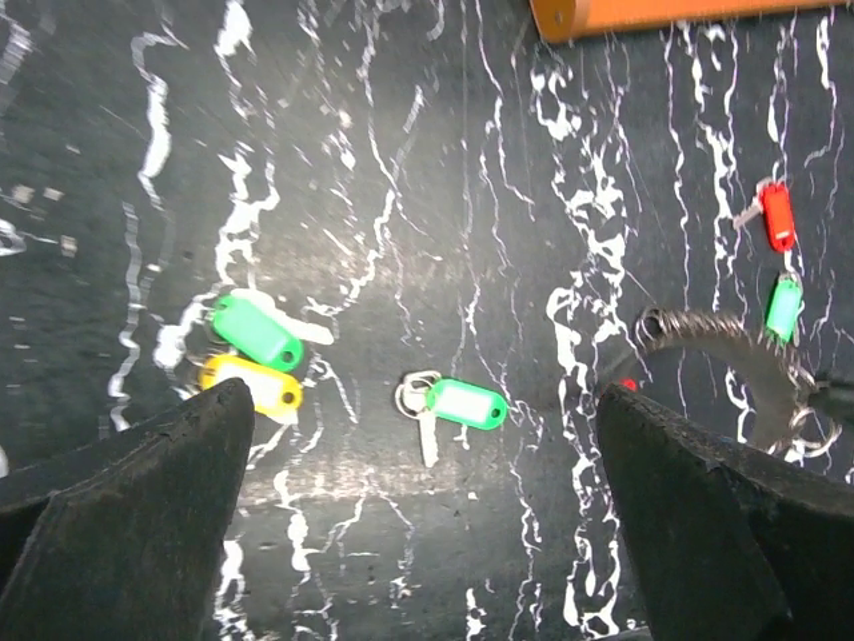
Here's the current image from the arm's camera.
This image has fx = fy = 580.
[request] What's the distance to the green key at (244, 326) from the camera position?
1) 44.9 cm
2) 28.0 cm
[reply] 2
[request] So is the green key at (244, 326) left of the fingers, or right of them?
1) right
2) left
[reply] 2
